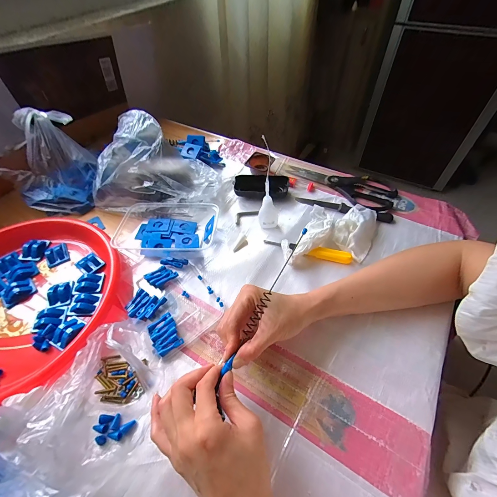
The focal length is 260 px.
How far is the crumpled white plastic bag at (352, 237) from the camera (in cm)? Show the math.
Edges: (372, 210), (353, 261)
Actual size across the line of sight ~ 9.3 cm
Size in pixels = sqrt((372 - 353)**2 + (261 - 210)**2) = 54 px
Depth = focal length * actual size / size in pixels = 260 * 9.3 / 54 = 44.8 cm
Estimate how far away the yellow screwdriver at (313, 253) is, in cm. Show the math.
Edges: (263, 242), (352, 259)
Actual size across the line of sight ~ 15.0 cm
Size in pixels = sqrt((352 - 263)**2 + (259 - 242)**2) = 91 px
Depth = focal length * actual size / size in pixels = 260 * 15.0 / 91 = 42.9 cm
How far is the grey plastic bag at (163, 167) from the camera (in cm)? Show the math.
Edges: (94, 179), (222, 178)
Actual size across the line of sight ~ 24.2 cm
Size in pixels = sqrt((222 - 94)**2 + (179 - 178)**2) = 128 px
Depth = focal length * actual size / size in pixels = 260 * 24.2 / 128 = 49.2 cm
